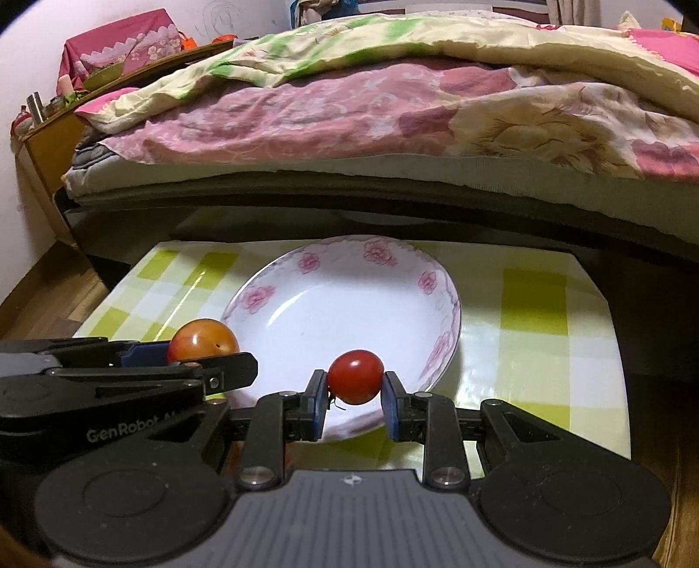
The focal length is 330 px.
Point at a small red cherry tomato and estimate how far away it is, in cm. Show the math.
Position in the image: (355, 376)
Endpoints: (355, 350), (355, 405)
Size in pixels = 405 − 350 = 55 px
True size ≈ 2.4 cm
Depth = focal length × true size ÷ size in pixels = 330 × 2.4 ÷ 55 = 14.4 cm
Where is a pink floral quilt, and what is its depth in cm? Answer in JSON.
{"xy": [350, 109], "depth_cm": 22.3}
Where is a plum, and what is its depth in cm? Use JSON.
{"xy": [203, 340], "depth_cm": 16.0}
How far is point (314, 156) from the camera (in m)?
0.239
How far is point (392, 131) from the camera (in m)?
0.204
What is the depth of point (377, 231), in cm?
29.3
